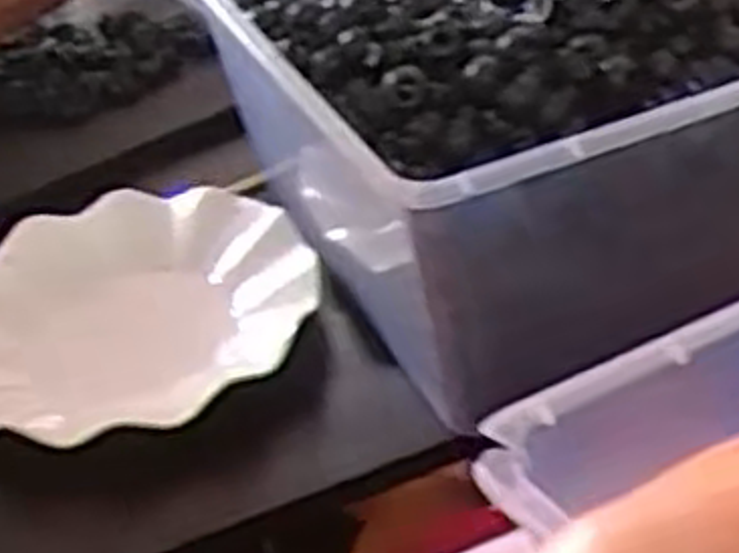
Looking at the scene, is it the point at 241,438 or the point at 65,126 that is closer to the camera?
the point at 241,438

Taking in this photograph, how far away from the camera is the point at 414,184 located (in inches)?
19.54

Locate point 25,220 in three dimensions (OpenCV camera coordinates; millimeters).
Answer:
(-174, -28, 715)

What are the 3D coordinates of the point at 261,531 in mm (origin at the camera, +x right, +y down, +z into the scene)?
(-44, 104, 581)

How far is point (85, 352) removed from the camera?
2.161 ft

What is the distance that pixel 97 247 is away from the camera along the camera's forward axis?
0.714 m

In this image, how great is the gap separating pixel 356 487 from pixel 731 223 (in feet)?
0.610

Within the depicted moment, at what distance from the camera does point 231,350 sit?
0.641m

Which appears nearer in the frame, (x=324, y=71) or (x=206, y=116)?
(x=324, y=71)

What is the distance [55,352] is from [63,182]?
134mm

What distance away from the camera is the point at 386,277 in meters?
0.645

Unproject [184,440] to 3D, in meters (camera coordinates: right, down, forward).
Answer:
(-0.076, 0.068, 0.588)

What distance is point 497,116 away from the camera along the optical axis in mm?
535

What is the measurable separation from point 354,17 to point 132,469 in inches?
8.31

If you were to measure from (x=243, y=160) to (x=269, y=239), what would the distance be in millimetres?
96

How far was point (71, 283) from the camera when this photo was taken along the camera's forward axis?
699 millimetres

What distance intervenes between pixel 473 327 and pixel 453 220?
7.1cm

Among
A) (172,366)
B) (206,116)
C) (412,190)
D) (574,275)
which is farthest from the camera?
(206,116)

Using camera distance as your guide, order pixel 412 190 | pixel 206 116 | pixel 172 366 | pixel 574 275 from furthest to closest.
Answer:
pixel 206 116, pixel 172 366, pixel 574 275, pixel 412 190

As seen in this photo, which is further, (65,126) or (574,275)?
(65,126)

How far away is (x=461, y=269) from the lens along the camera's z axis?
1.760 ft

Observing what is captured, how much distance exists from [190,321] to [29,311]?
0.079 m

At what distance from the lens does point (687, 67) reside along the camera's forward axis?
55.1 cm
